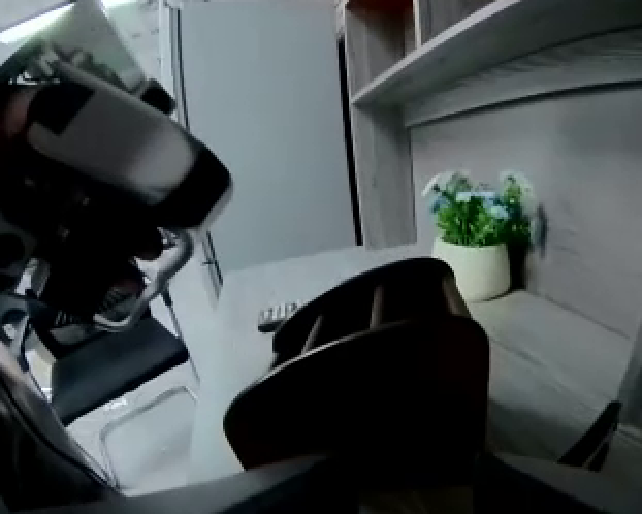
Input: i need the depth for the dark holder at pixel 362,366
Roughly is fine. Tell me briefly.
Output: Maybe 14 centimeters.
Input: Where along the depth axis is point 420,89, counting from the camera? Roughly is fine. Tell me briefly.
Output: Looks like 53 centimeters.
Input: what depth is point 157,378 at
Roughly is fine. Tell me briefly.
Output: About 169 centimeters from the camera.
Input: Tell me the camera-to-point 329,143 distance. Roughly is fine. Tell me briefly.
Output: Maybe 105 centimeters.
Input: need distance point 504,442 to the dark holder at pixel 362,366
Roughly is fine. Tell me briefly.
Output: I'd say 14 centimeters.
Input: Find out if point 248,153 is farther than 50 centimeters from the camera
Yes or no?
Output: Yes
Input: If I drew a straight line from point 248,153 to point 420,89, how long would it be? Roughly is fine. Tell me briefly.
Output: Around 63 centimeters.
